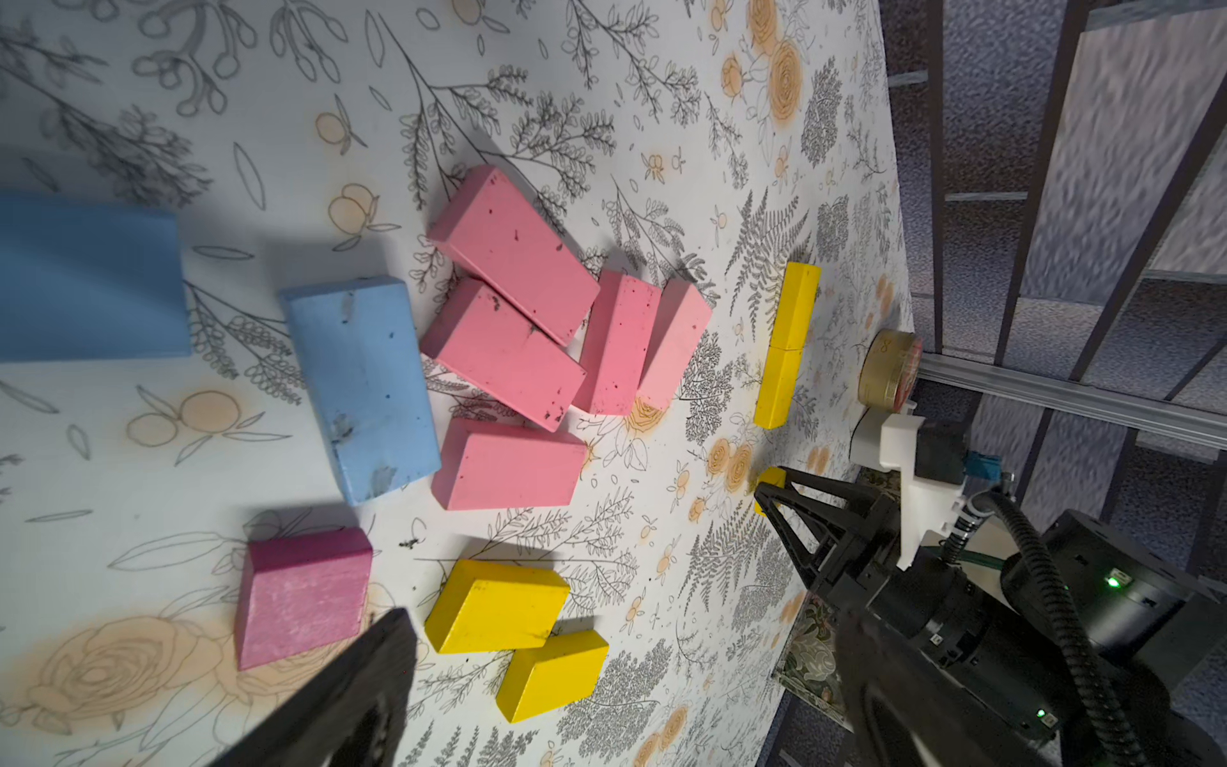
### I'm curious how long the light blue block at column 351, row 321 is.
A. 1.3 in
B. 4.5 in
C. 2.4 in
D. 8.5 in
C.

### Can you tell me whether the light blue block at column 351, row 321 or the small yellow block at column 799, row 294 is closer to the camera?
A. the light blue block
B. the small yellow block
A.

